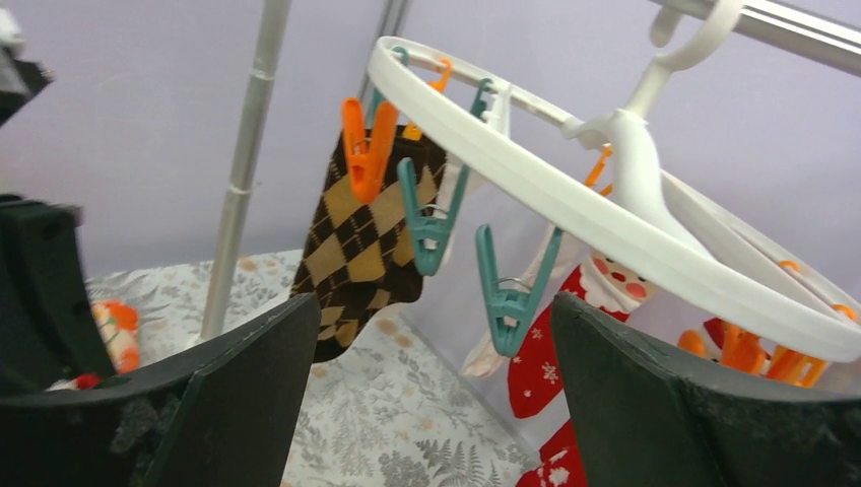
(1) Which would a vertical shutter slit moving right-to-left across the frame expose first, the sock located at (x=359, y=274) or the teal clip located at (x=512, y=303)? Answer in JSON.
Solution: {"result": "the teal clip"}
(2) Camera's view: is leftward or rightward the way to push the teal clip located at (x=512, y=303) so it ends up touching the sock located at (x=359, y=274)? Answer in JSON.
Solution: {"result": "leftward"}
(3) If a fog effect that thickens with distance were added to this image, which of the sock located at (x=359, y=274) or the teal clip located at (x=512, y=303) would look more washed out? Answer in JSON.
Solution: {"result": "the sock"}
(4) If the sock located at (x=359, y=274) and the teal clip located at (x=512, y=303) were towed in a line straight toward the camera, would the sock located at (x=359, y=274) be in front? Answer in JSON.
Solution: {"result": "no"}
